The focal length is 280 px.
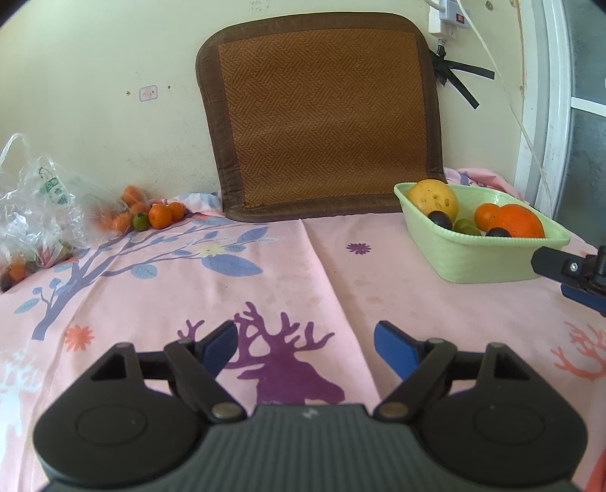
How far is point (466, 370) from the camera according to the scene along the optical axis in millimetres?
83

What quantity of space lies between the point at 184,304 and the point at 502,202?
0.388 meters

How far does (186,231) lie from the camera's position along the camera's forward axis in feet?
1.177

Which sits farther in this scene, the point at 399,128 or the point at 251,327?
the point at 399,128

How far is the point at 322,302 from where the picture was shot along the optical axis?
0.697 feet

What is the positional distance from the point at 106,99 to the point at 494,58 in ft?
2.408

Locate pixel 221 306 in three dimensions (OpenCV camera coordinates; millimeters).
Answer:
(-69, 36, 213)

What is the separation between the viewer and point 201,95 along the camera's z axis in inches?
14.36

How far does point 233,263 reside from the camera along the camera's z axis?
27.2cm

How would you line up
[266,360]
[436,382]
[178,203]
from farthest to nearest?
[178,203] > [266,360] > [436,382]

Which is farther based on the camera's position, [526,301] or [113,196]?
[113,196]

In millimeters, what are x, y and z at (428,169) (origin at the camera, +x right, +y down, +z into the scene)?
(213, -163, 455)

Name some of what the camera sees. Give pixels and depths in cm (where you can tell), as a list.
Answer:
- light green basket (481,260): 20.3 cm
- brown woven mat (322,121): 39.8 cm
- yellow fruit (434,197): 28.1 cm
- clear plastic bag (34,211)

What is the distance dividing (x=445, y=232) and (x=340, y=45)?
0.343 metres

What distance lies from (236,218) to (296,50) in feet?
0.897

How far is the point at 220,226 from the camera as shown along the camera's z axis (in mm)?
365

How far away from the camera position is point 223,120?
0.383 metres

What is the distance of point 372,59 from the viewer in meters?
0.353
